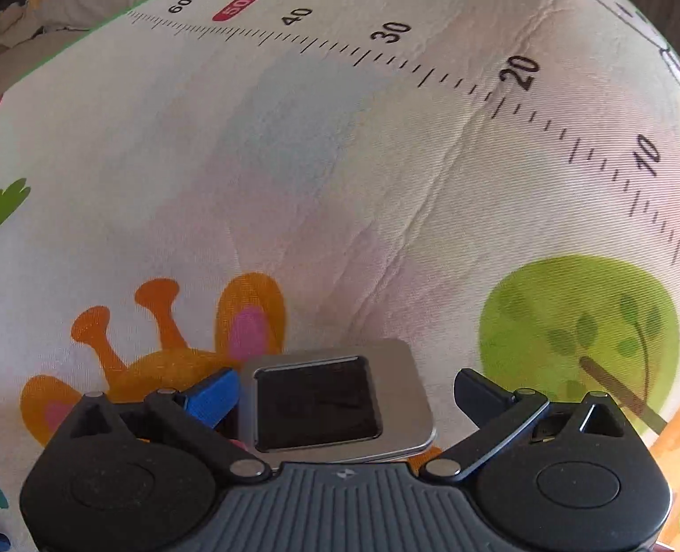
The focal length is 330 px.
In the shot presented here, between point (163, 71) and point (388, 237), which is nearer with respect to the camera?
point (388, 237)

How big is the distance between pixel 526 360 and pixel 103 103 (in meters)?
0.425

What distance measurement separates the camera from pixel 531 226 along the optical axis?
15.6 centimetres

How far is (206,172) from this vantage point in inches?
8.78

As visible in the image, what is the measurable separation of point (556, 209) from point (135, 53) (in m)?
0.430

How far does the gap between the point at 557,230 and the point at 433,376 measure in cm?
10.9

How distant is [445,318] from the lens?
0.176 metres

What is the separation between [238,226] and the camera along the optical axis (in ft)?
0.695

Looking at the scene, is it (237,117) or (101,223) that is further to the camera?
(237,117)

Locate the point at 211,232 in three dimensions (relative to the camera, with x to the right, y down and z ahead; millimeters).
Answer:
(-86, -30, 209)

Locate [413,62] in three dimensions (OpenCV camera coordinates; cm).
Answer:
(4.8, -14.4, 18.5)

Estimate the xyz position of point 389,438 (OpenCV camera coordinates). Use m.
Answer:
(0.018, 0.058, 0.108)

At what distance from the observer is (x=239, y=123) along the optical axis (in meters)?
0.220

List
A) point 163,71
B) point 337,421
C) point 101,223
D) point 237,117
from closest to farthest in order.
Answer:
1. point 337,421
2. point 101,223
3. point 237,117
4. point 163,71

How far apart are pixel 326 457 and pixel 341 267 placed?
112 millimetres

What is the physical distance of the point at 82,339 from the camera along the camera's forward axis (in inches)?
5.93

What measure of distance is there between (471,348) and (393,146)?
0.124m

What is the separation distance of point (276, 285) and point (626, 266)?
21.5 cm

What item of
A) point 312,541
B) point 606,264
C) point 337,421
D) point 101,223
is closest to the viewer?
point 312,541

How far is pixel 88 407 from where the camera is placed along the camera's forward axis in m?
0.066

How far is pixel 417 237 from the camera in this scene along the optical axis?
0.585ft

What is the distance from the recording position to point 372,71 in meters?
0.193

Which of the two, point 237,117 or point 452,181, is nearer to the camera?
point 452,181
